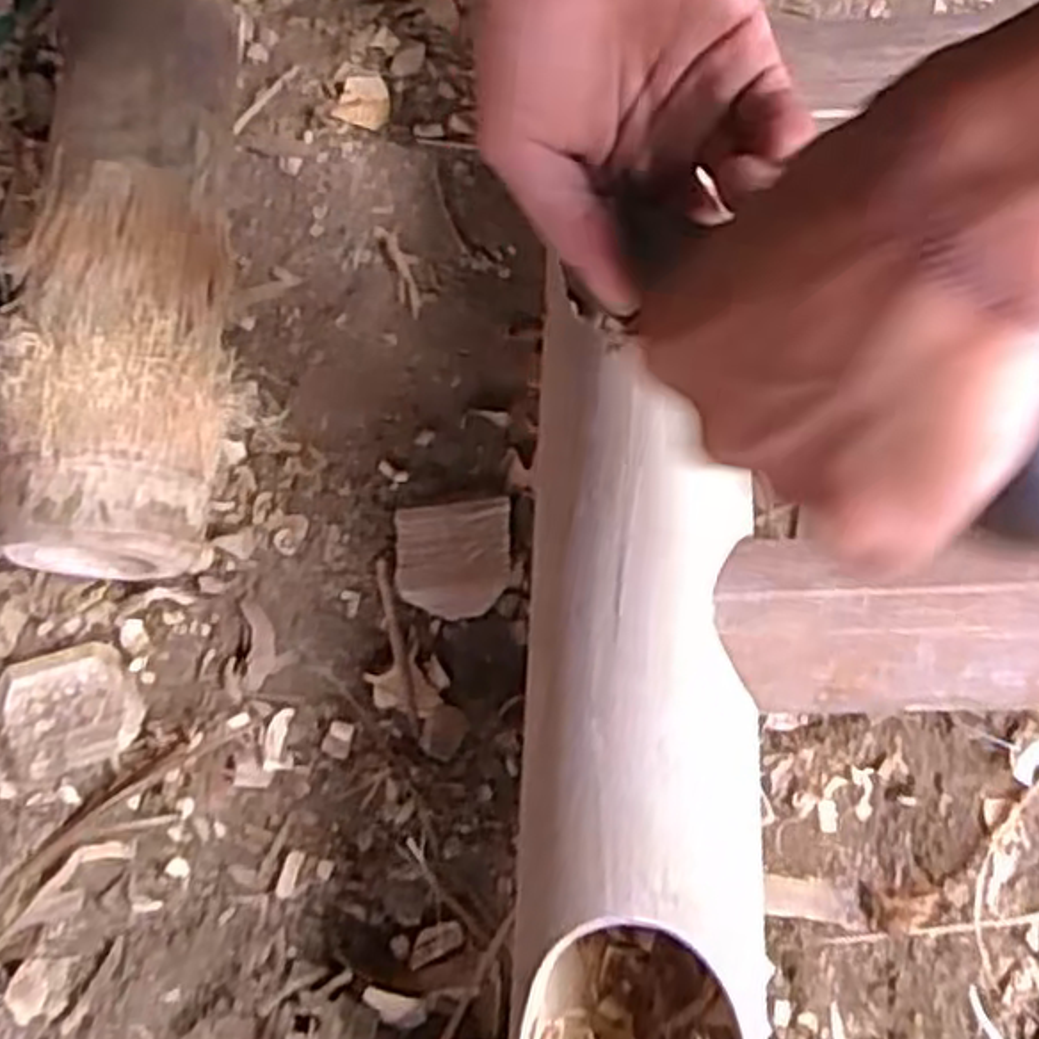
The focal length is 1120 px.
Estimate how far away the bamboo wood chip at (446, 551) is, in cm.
44.9
